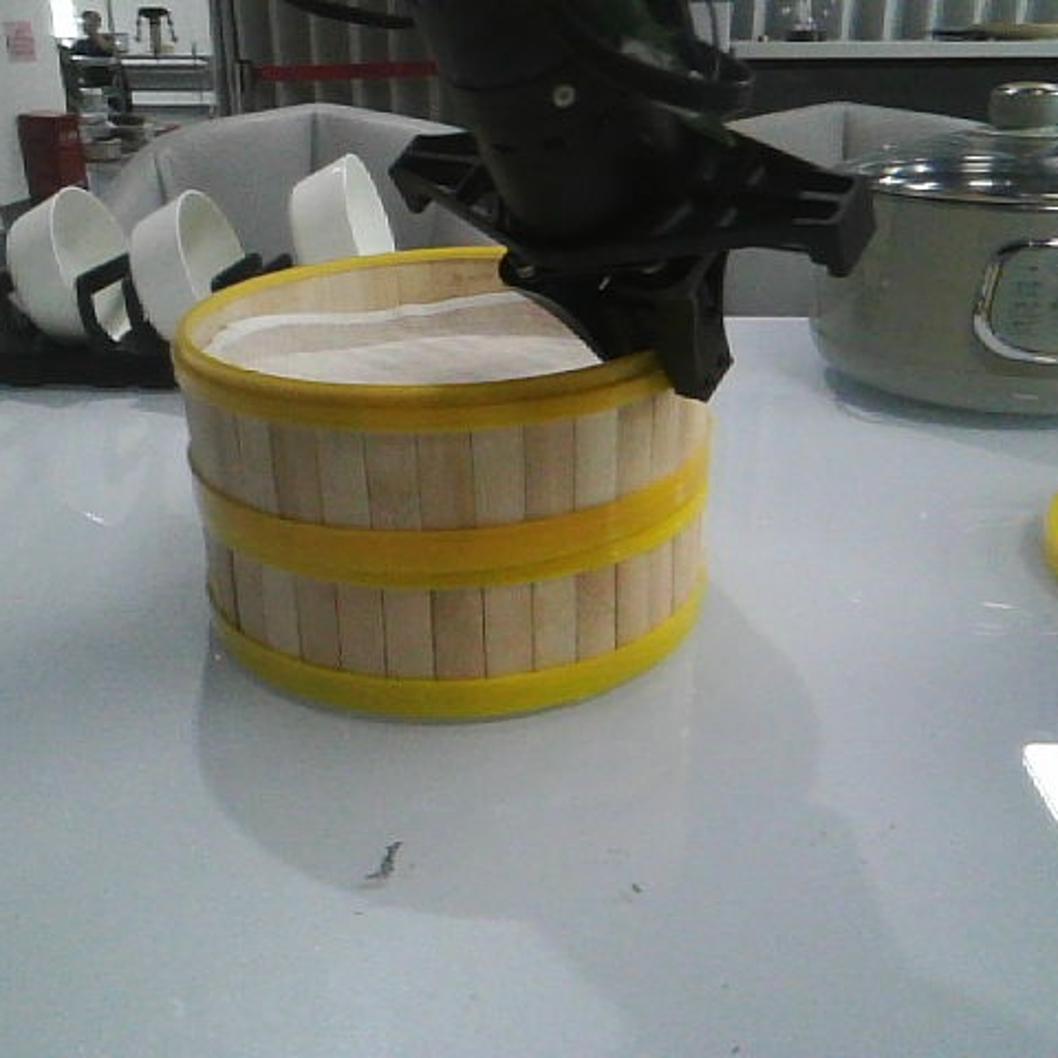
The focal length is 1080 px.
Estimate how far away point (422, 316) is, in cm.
54.8
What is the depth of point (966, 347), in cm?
65.9
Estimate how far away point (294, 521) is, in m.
0.377
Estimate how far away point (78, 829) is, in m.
0.353
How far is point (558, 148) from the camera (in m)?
0.283
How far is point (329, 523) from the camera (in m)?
0.372
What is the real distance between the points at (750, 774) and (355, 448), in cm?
17.6
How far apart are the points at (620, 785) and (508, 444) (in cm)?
12.2
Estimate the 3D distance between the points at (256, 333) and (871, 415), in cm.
42.4
